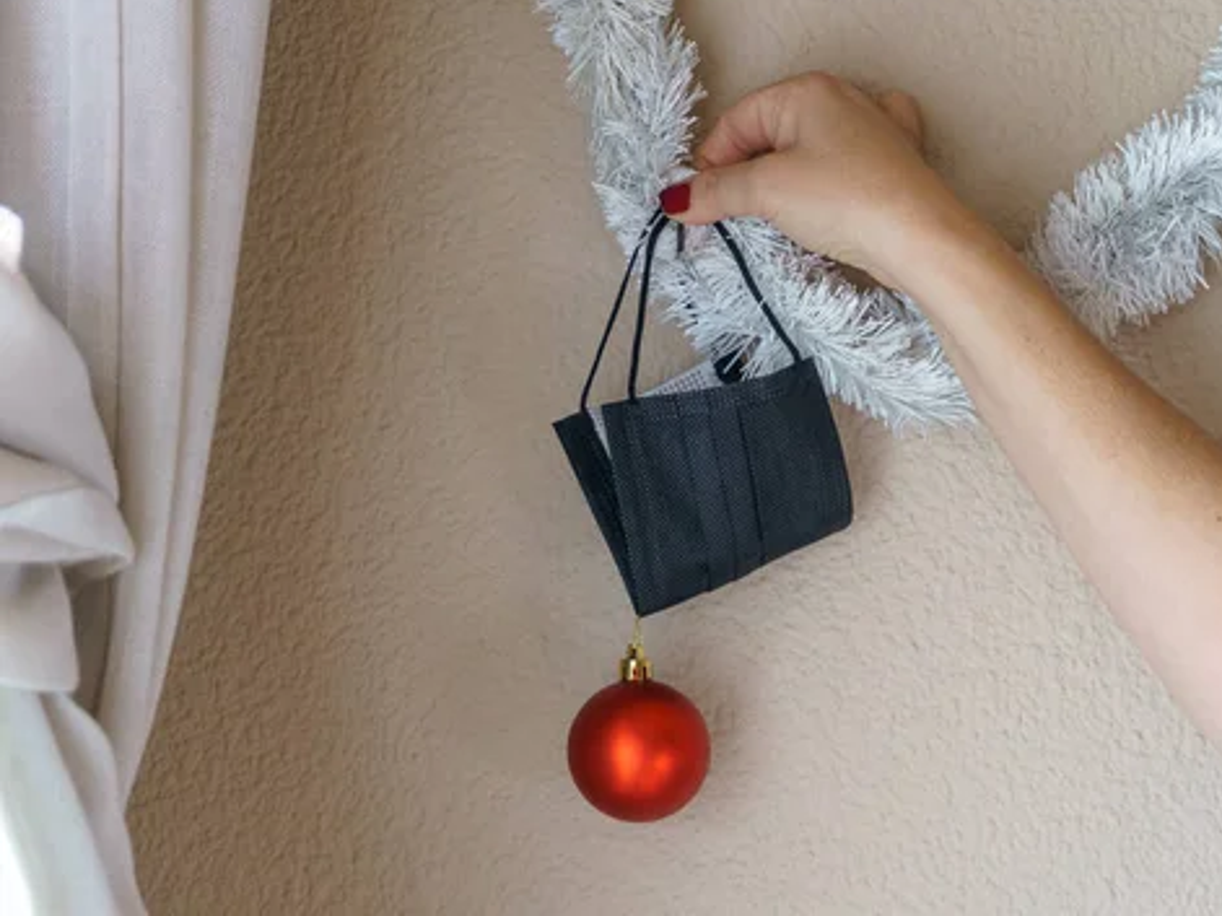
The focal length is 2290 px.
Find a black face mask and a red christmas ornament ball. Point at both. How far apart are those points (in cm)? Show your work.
Black face mask: at (706, 468), depth ≈ 97.5 cm
Red christmas ornament ball: at (639, 748), depth ≈ 95.8 cm
Difference in the image plane ≈ 12.0 cm
Depth difference = 97.5 - 95.8 = 1.7 cm
Straight-line distance = sqrt(difference in the image plane^2 + depth difference^2) = sqrt(12.0^2 + 1.7^2) = 12.1 cm
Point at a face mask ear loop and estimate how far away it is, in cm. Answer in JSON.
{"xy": [611, 323], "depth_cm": 99.4}
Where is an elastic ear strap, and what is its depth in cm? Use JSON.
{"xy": [644, 299], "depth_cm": 99.3}
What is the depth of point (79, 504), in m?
0.795
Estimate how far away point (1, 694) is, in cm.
79.5
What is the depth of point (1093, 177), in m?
1.005
